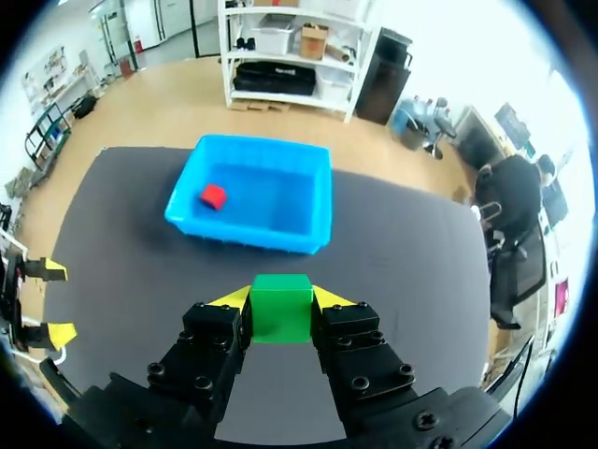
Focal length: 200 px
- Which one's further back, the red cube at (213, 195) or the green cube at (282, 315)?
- Farther: the red cube
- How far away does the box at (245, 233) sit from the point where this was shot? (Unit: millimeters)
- 244 mm, roughly.
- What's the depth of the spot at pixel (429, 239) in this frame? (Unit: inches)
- The camera is 13.3 in from the spot at pixel (429, 239).
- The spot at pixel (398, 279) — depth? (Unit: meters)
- 0.298 m.
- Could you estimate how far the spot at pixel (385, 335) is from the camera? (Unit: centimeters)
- Roughly 25.2 cm from the viewpoint.
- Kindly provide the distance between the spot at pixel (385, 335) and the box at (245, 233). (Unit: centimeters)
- The distance is about 27.2 cm.
